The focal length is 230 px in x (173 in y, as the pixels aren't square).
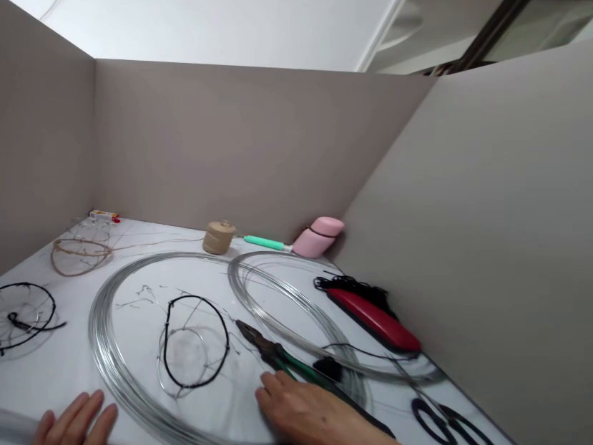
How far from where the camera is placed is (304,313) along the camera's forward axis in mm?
564

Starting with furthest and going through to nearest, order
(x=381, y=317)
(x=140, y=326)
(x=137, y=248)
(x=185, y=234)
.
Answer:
(x=185, y=234)
(x=381, y=317)
(x=137, y=248)
(x=140, y=326)

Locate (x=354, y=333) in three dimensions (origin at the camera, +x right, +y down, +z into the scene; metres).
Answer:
(0.088, 0.273, 0.572)

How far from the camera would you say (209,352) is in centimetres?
36.5

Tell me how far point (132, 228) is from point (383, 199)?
2.243 feet

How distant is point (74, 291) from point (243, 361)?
1.065 ft

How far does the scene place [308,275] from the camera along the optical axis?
0.729m

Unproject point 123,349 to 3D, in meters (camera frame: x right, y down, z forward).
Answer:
(-0.228, 0.262, 0.286)

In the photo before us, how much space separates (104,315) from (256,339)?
0.862 feet

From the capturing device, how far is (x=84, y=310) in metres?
0.292

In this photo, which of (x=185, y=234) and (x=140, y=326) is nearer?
(x=140, y=326)

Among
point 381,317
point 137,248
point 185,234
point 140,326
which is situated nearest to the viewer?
point 140,326

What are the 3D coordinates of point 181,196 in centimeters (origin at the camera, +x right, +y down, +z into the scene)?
(-50.5, -17.1, 108.3)

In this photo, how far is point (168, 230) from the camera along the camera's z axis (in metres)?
0.691

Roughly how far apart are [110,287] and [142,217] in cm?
56.1

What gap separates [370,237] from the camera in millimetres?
766

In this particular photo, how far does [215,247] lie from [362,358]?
0.368 m

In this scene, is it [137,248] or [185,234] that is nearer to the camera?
[137,248]

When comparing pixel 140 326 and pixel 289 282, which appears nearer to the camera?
pixel 140 326

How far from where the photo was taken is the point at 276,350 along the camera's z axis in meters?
0.416

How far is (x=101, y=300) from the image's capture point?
32.7 centimetres

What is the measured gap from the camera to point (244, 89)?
4.900 ft

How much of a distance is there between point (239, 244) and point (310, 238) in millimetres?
198
